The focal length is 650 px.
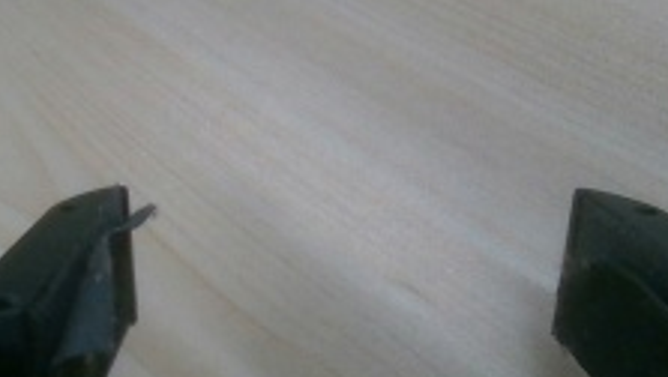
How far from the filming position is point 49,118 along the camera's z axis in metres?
0.16

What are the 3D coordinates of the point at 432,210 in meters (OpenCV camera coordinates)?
(0.020, 0.005, 0.134)

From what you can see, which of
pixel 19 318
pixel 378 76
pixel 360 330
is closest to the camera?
pixel 19 318

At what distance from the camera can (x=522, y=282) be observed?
12.6cm

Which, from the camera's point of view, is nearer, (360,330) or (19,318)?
(19,318)

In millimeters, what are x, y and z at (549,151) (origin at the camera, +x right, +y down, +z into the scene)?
(44, -8, 136)

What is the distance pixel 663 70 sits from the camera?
0.14 m

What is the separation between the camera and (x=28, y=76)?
0.536 feet

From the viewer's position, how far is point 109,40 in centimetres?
16.5

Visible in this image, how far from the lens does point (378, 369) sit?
12.2 centimetres

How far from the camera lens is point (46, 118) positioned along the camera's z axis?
157 mm

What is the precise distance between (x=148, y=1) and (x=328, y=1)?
0.158ft

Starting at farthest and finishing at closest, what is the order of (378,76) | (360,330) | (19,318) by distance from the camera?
(378,76) → (360,330) → (19,318)

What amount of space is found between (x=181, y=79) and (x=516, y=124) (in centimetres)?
7.8

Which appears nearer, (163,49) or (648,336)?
(648,336)

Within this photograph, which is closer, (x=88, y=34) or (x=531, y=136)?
(x=531, y=136)

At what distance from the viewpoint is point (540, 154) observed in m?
0.14

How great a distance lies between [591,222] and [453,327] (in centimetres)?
4.3

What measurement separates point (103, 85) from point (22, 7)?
0.133 ft

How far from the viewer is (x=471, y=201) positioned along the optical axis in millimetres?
134

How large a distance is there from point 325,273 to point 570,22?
7.9cm

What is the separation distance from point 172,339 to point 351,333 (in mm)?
36

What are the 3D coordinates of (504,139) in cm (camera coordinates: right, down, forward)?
(3.5, -1.0, 13.9)
